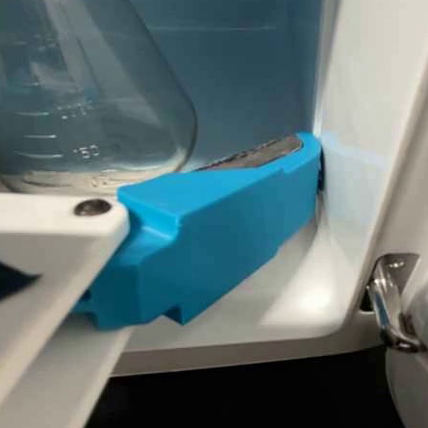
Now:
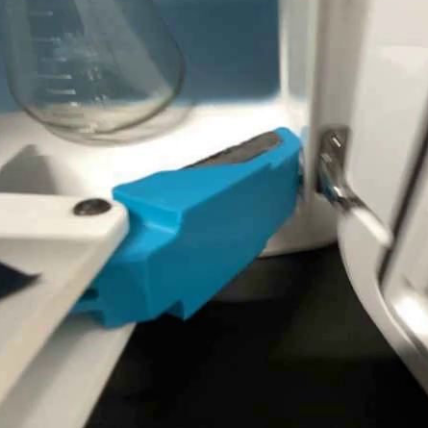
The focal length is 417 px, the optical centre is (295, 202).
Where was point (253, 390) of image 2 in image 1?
out of view
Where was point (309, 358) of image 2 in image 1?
out of view
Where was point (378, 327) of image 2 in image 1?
out of view
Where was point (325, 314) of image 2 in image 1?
out of view
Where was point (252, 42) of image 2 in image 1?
[273, 87]
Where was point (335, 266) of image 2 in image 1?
[374, 377]
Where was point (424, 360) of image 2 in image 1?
out of view
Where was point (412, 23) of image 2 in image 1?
out of view
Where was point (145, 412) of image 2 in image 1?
out of view
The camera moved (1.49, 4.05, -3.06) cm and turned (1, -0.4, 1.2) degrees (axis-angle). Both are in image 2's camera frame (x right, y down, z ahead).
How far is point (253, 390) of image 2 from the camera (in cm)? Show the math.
In image 1: out of view, so can't triangulate
Estimated depth ≈ 16.0 cm
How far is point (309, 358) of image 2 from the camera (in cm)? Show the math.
In image 1: out of view, so can't triangulate
Estimated depth ≈ 16.7 cm
